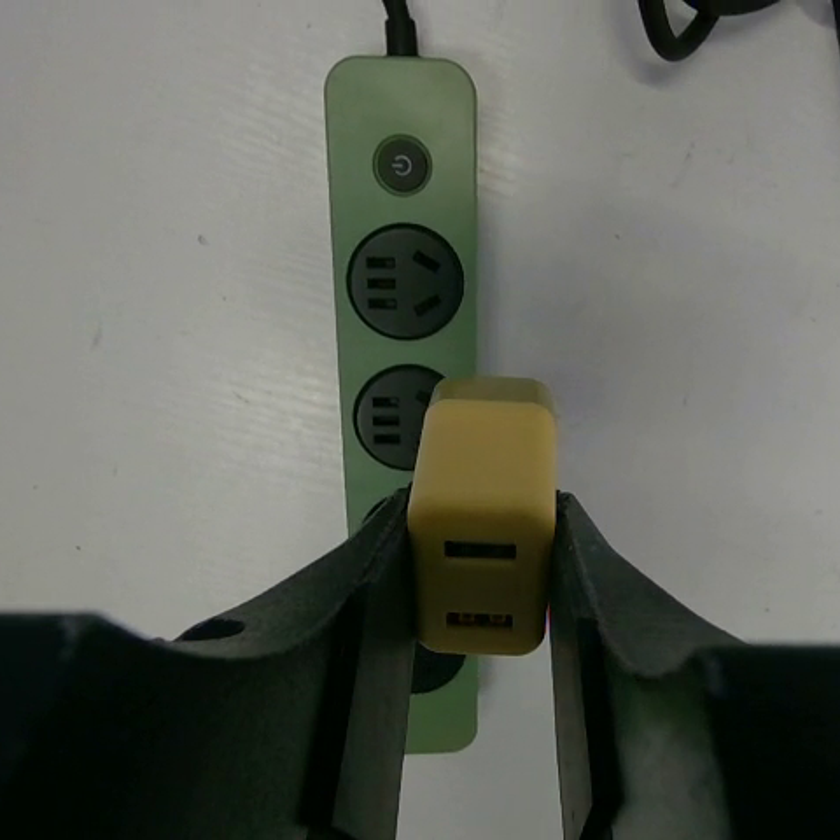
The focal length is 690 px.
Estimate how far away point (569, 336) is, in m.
0.256
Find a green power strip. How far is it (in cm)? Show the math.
Pixel: (406, 228)
Opposite edges: (334, 293), (474, 290)
Apparent size = sqrt((474 - 334)**2 + (293 - 290)**2) = 140 px
Real size ~ 4.4 cm
Depth = focal length * real size / apparent size = 690 * 4.4 / 140 = 21.7 cm
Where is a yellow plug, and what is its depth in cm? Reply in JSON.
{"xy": [482, 508], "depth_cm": 12.1}
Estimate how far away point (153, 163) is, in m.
0.227
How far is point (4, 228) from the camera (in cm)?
22.8
